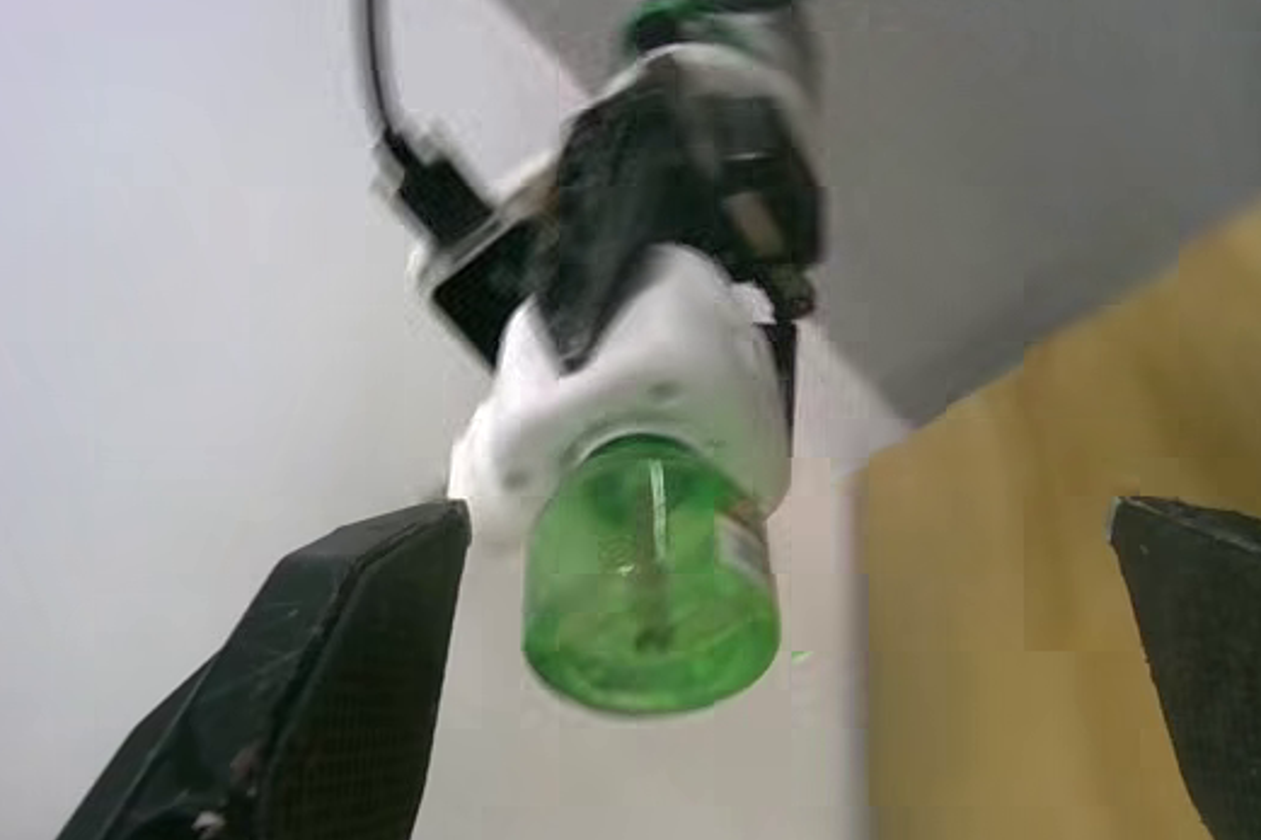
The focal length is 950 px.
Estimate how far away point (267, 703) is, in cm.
6.2
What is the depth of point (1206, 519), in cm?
8.7
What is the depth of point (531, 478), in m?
0.157
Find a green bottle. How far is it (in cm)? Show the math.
Pixel: (652, 608)
Endpoints: (652, 436), (652, 712)
Span in pixels = 712 − 436 = 276 px
True span ≈ 4.2 cm
Distance from the camera = focal length × true span / span in pixels = 950 × 4.2 / 276 = 14.5 cm
